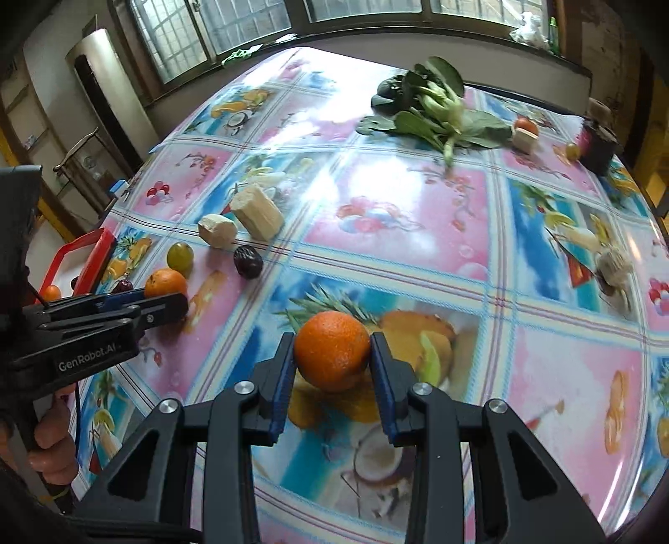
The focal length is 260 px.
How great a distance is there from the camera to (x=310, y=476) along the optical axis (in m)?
0.098

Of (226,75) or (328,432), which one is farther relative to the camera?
(226,75)

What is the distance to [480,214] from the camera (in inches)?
6.45

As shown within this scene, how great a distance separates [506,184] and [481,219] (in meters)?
0.061

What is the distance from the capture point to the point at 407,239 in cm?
16.4

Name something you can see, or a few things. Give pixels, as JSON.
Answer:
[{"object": "dark jar", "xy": [599, 146]}]

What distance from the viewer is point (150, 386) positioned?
0.139 meters

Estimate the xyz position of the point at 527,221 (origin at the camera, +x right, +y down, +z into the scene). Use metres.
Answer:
(0.149, -0.041, 0.152)

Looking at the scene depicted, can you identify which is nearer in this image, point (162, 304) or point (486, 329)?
point (486, 329)

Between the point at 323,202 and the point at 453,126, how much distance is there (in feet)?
0.540

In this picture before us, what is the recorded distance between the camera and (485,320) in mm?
123

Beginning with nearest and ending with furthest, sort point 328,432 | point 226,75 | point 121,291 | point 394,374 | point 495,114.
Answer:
point 394,374 → point 328,432 → point 121,291 → point 495,114 → point 226,75

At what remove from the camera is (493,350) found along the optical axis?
0.372 ft

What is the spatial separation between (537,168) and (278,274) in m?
0.270

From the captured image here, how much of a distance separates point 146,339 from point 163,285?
0.055 m

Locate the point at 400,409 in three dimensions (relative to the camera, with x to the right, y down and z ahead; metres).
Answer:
(0.020, 0.039, 0.067)

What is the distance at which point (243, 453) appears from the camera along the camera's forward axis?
0.164 feet

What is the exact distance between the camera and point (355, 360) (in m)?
0.099
